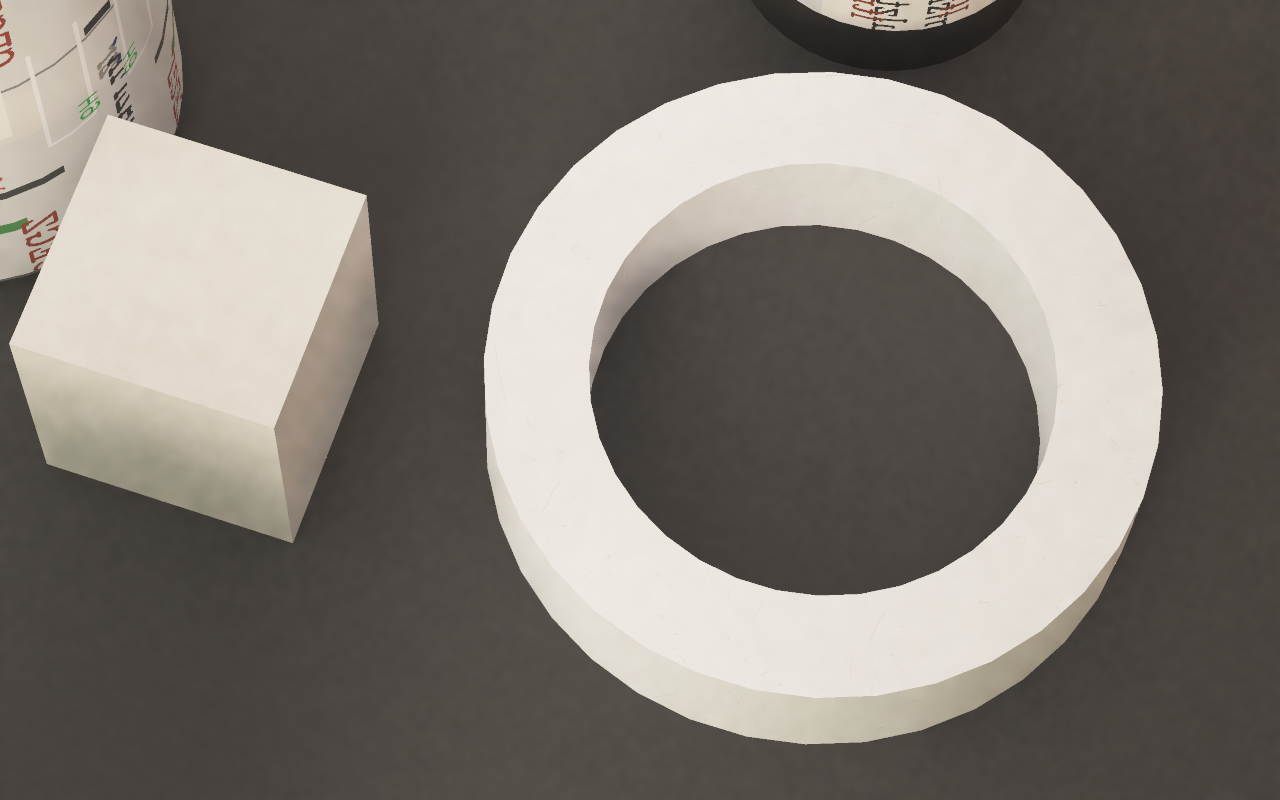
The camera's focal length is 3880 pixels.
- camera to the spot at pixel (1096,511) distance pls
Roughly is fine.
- 621 mm
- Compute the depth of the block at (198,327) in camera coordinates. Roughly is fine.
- 600 mm
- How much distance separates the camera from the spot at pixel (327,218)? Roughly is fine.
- 608 mm
